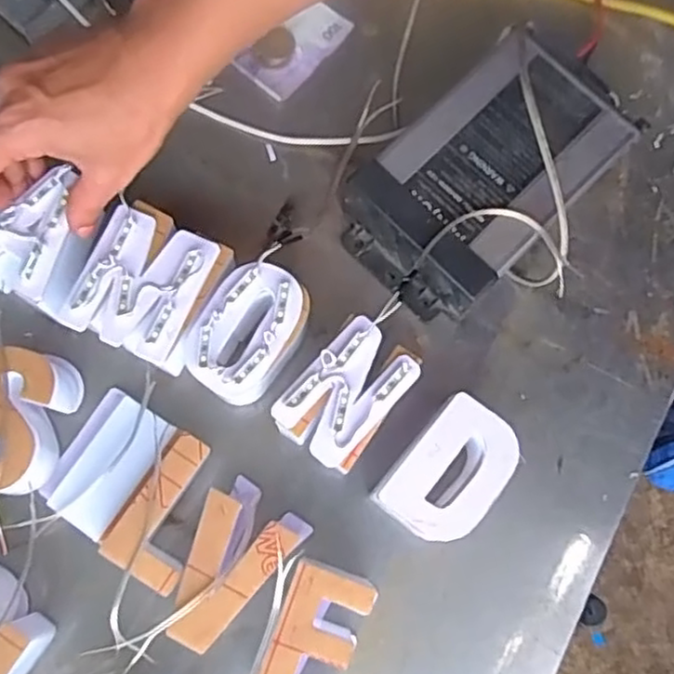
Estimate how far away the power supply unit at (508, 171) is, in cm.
46.3
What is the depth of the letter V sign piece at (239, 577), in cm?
41.5
